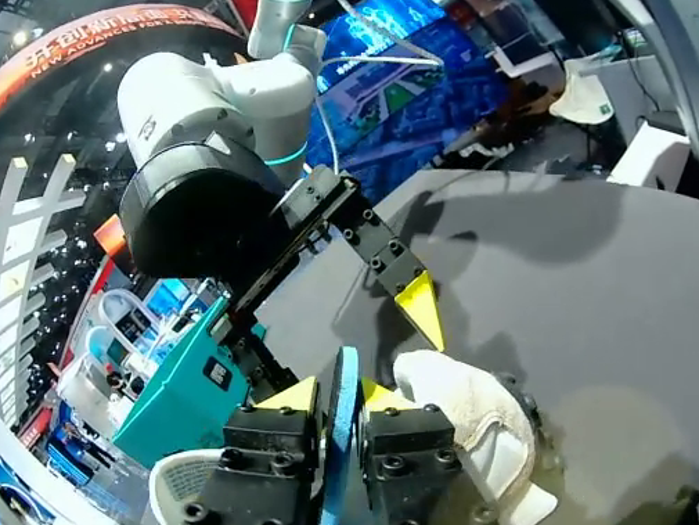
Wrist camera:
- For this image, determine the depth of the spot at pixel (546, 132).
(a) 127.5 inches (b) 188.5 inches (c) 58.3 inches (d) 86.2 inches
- (d)
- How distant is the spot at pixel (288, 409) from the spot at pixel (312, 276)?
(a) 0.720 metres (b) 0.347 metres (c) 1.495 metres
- (a)
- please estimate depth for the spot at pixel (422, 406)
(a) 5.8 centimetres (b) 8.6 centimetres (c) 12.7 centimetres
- (b)
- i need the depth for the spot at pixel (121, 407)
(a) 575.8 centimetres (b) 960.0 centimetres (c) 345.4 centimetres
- (c)
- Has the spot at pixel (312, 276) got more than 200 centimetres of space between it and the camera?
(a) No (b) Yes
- (a)
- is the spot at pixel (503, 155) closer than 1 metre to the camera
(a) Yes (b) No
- (b)
